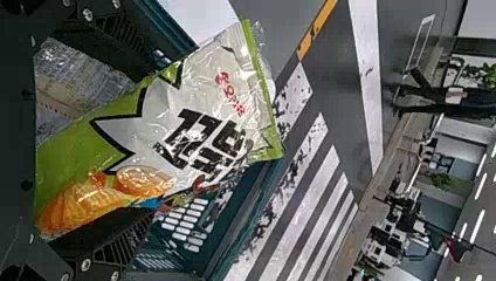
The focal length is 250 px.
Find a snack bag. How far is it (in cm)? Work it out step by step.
Pixel: (166, 143)
Opposite edges: (128, 94), (176, 193)
Size in the image = √((176 − 128)² + (193 − 94)²) = 110 px
Real size ≈ 8.4 cm
Distance from the camera = focal length × real size / size in the image = 250 × 8.4 / 110 = 19.1 cm
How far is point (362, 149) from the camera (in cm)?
425.0
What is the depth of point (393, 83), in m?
4.45
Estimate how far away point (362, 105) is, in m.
3.49
